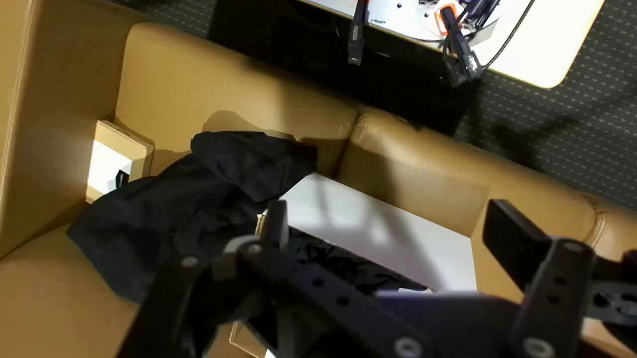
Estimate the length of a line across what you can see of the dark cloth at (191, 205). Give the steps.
Physical span: about 48.5 cm
Edges: (95, 268), (290, 141)
Apparent span = sqrt((290 - 95)^2 + (268 - 141)^2) = 233 px
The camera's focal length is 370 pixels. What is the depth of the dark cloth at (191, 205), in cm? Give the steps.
Depth = focal length * physical span / apparent span = 370 * 48.5 / 233 = 77.0 cm
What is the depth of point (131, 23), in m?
0.852
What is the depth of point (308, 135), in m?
0.835
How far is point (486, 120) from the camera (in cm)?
119.5
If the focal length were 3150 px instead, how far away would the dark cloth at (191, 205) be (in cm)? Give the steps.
Depth = focal length * physical span / apparent span = 3150 * 48.5 / 233 = 655.7 cm
